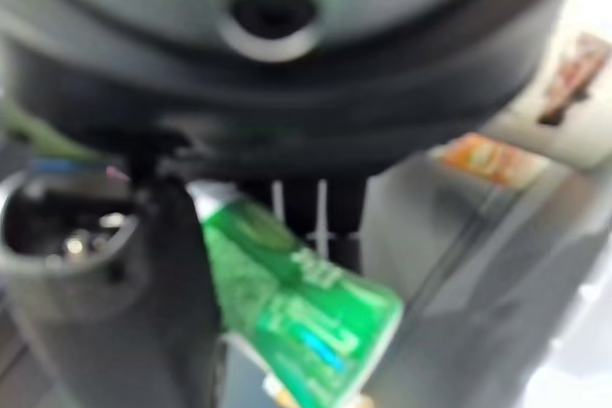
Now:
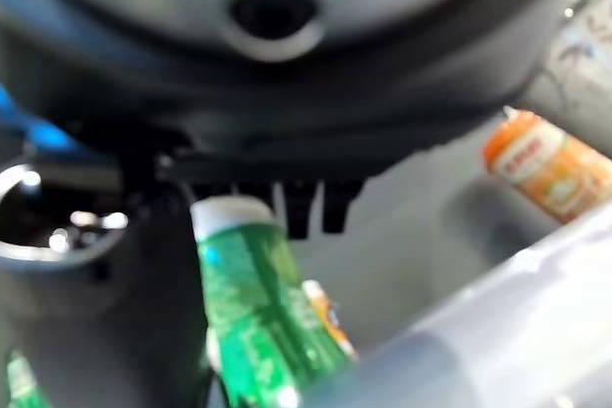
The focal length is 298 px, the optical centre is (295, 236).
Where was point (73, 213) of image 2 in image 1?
moved
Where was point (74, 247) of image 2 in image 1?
on the gripper
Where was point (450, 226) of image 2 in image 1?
[408, 225]
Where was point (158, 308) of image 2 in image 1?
on the gripper
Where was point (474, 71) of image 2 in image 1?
on the gripper
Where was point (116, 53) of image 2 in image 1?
on the gripper
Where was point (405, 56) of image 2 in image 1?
on the gripper
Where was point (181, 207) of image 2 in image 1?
on the gripper
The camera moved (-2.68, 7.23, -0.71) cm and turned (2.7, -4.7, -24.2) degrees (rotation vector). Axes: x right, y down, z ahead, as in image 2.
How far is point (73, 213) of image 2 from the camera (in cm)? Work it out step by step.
In image 1: it moved, so can't triangulate
Depth ≈ 5.2 cm
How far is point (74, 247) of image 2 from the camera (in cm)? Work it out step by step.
In image 1: it moves with the camera, so can't triangulate
Depth ≈ 4.6 cm
